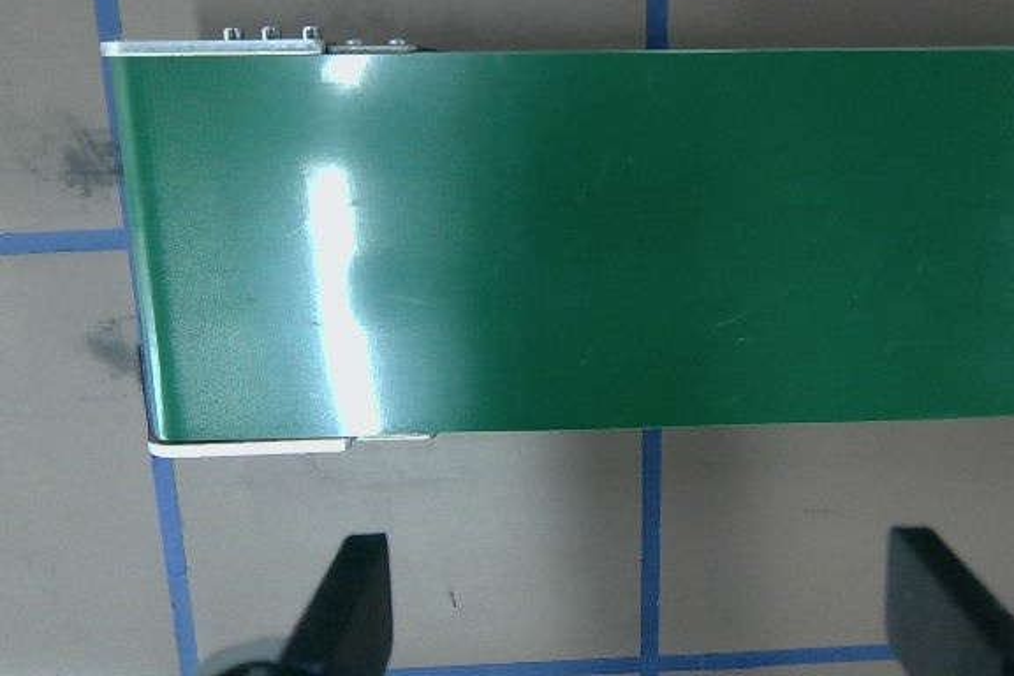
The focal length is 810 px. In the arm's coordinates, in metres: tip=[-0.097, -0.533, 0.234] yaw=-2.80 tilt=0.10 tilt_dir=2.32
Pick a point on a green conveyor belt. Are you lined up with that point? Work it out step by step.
Green conveyor belt: at (669, 238)
Going straight down, the gripper lands at: (582, 319)
Error right in the picture: about 0.034 m
Error up in the picture: about 0.031 m
Picture right, in the arm's axes = (cos(yaw), sin(yaw)) = (cos(-2.80), sin(-2.80)) = (-0.942, -0.335)
Picture up, in the arm's axes = (-sin(yaw), cos(yaw)) = (0.335, -0.942)
Move = error right * picture right + error up * picture up = 0.034 * (-0.942, -0.335) + 0.031 * (0.335, -0.942) = (-0.022, -0.041) m
Goal = tip + move = (-0.097, -0.533) + (-0.022, -0.041) = (-0.119, -0.574) m
Length of the move = sqrt((-0.022)^2 + (-0.041)^2) = 0.047 m
Lined up (within 0.02 m)? 0.047 >= 0.02, so no
